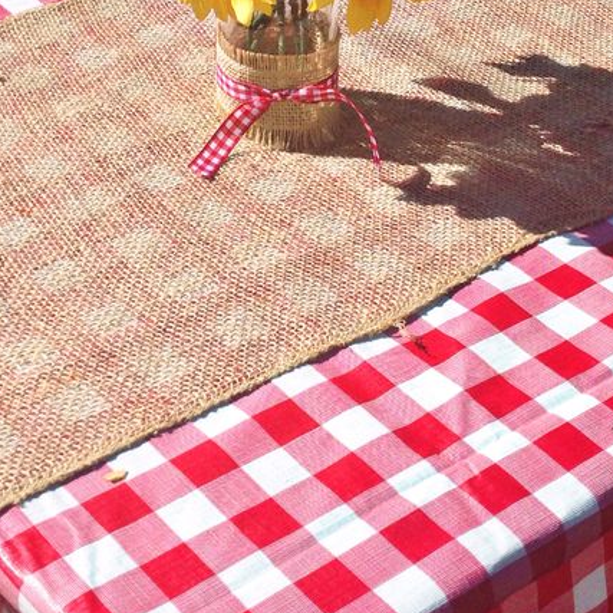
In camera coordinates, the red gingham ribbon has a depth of 1.48 m.
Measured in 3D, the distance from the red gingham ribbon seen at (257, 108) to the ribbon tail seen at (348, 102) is 0.06 m.
